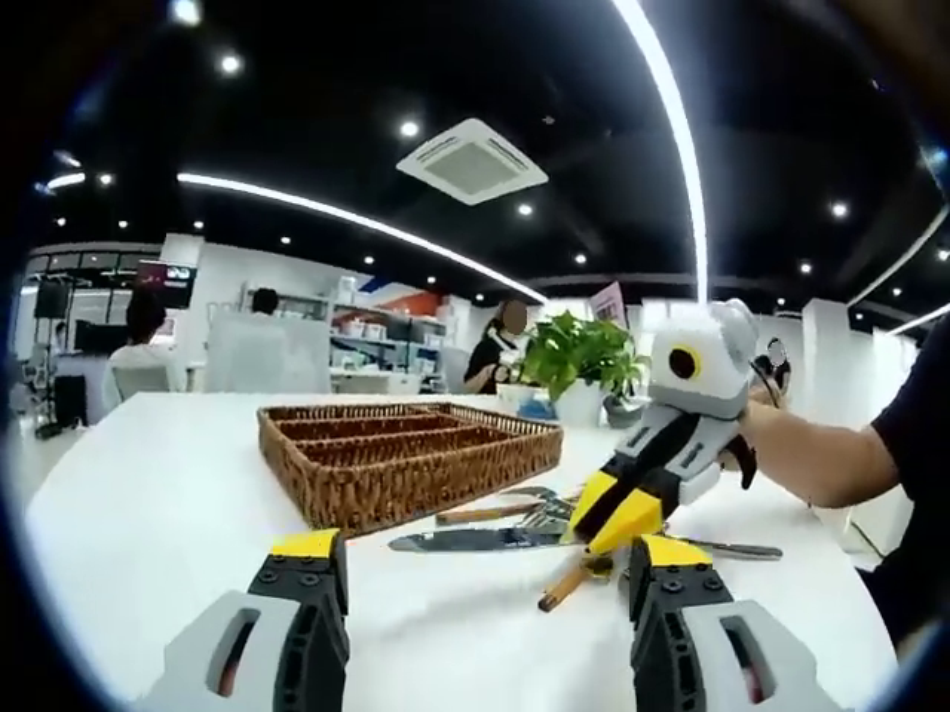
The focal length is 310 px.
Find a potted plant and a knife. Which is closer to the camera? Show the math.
Potted plant: at (582, 359), depth ≈ 78.4 cm
Knife: at (512, 537), depth ≈ 20.8 cm
Compare the depths: 20.8 < 78.4
Closer to the camera: knife
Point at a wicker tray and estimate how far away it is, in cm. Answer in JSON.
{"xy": [364, 467], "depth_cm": 19.2}
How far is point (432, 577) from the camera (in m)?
0.155
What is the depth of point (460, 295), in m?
5.508
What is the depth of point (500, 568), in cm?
17.3
